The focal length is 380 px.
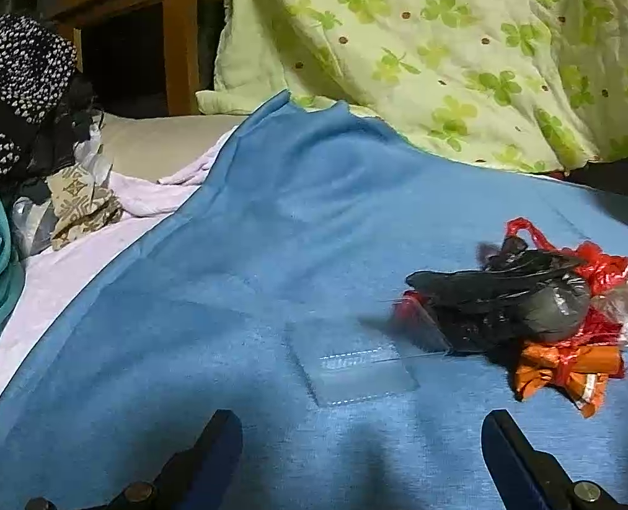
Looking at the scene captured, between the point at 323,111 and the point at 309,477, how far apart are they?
515 mm

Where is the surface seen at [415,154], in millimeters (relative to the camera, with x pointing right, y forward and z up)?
(165, 608, 172)

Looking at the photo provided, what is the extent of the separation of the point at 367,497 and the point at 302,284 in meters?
0.182

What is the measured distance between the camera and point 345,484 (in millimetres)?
165

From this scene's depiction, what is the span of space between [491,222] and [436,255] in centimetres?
11.9

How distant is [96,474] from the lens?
0.546ft

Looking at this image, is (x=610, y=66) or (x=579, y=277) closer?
(x=579, y=277)

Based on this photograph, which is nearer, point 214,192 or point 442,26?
point 214,192

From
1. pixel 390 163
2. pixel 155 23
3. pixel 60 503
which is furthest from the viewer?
pixel 155 23

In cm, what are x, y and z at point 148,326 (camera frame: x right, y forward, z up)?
(-13.0, 27.2, -5.1)

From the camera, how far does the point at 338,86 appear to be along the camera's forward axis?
791 mm

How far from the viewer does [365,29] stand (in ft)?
2.488

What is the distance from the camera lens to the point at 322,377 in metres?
0.229

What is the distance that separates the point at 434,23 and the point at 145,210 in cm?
75.5

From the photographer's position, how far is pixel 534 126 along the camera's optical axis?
72.7 centimetres

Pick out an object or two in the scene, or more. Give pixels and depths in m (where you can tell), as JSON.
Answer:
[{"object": "flat clear plastic packet", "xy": [353, 366]}, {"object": "blue blanket", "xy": [248, 260], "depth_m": 0.342}, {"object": "green clover quilt", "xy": [483, 13], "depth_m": 0.733}, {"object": "orange wrapper", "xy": [564, 373], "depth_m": 0.189}, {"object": "black plastic bag", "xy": [508, 297], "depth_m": 0.188}]

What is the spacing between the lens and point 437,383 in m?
0.220

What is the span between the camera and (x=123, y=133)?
0.683 metres
